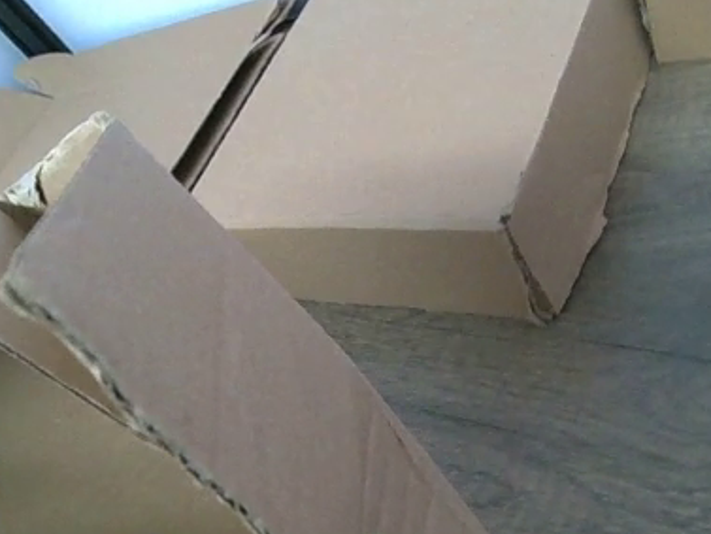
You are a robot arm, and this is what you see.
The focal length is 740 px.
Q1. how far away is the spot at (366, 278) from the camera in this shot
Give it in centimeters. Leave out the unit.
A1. 33.8

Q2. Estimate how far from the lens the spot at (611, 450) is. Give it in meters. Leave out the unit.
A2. 0.260

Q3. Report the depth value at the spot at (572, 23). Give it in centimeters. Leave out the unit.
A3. 31.6

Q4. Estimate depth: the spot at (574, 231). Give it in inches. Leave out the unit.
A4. 12.1

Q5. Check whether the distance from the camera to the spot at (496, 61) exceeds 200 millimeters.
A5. yes

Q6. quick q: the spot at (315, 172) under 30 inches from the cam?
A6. yes

